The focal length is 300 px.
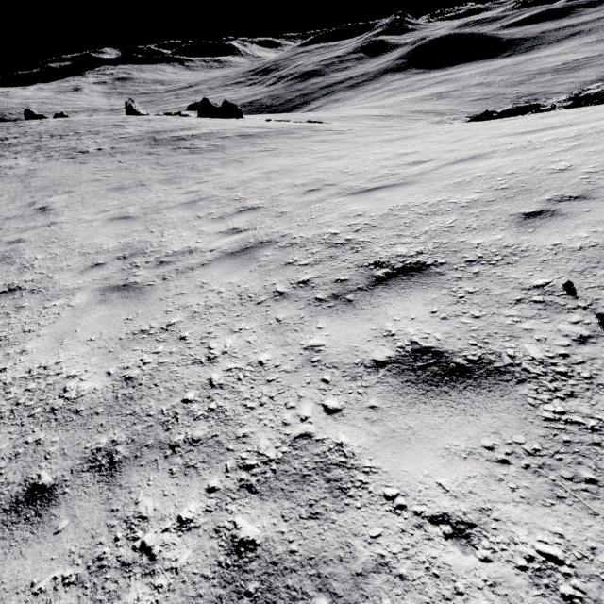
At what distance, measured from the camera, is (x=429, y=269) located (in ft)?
8.05

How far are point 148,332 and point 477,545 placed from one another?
9.08ft

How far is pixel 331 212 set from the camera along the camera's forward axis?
4.39 m

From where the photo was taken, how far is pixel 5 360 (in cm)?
297

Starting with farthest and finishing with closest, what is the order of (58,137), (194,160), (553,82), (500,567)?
(553,82), (58,137), (194,160), (500,567)

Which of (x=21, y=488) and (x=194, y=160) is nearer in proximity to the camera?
(x=21, y=488)

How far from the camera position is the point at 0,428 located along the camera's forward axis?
7.09ft

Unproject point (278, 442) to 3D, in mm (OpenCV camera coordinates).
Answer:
(-119, 721, 1555)

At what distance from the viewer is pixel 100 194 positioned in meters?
9.98

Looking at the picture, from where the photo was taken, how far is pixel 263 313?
2621 mm

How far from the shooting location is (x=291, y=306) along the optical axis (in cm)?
260

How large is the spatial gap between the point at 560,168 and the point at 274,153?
10508 mm

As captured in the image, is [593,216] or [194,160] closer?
[593,216]

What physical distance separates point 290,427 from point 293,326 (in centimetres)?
88

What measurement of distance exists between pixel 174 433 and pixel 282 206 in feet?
15.4

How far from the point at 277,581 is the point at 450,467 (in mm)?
775

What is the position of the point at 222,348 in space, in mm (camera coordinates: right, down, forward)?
(-620, 363, 2350)

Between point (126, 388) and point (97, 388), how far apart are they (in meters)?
0.28

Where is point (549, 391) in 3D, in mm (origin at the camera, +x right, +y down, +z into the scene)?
(1134, 408, 1382)

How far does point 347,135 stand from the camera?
1407cm

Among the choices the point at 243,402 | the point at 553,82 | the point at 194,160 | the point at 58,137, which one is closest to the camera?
the point at 243,402

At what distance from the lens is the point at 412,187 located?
4.39 m

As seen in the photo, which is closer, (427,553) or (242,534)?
(427,553)
